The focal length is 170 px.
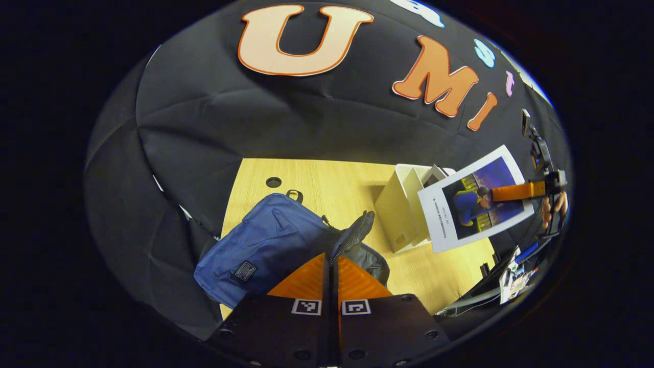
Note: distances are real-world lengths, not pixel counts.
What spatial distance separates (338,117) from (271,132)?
23.7 cm

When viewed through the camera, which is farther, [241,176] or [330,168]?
[330,168]

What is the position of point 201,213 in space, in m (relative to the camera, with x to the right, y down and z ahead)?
(-0.661, 0.144, 0.662)

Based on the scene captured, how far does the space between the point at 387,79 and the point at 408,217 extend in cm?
45.7

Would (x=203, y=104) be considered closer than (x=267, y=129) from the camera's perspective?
Yes

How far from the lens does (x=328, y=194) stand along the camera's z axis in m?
0.58

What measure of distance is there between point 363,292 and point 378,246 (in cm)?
42.6

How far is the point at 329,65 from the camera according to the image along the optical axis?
1.019 feet

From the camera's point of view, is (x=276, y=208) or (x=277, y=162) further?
(x=277, y=162)

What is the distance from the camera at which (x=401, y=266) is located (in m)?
0.41

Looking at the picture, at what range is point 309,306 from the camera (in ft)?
0.20

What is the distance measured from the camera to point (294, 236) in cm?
33.0

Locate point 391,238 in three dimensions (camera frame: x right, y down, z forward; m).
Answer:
(0.202, 0.178, 0.465)

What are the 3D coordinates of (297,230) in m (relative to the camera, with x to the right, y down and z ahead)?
(-0.065, 0.102, 0.342)

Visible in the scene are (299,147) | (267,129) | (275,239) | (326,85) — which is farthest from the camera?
(299,147)

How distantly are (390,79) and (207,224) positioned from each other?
1125mm

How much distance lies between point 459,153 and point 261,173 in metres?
0.97

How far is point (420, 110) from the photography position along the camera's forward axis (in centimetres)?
46.1

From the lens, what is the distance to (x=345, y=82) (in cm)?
36.7

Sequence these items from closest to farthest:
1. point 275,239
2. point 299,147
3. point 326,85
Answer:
1. point 275,239
2. point 326,85
3. point 299,147

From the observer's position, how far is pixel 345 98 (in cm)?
42.4

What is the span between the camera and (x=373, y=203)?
590 millimetres

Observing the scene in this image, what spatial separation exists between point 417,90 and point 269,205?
58.9 centimetres
